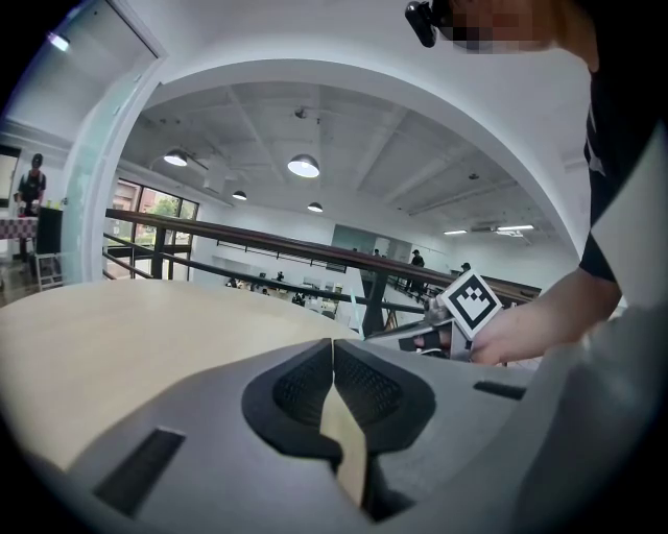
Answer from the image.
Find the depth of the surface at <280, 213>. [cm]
661.9
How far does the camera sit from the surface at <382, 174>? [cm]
460.0
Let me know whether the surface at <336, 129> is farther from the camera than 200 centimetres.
Yes.
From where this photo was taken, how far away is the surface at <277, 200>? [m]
6.419
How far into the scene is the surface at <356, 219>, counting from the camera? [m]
6.624
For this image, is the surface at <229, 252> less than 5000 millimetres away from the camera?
No.
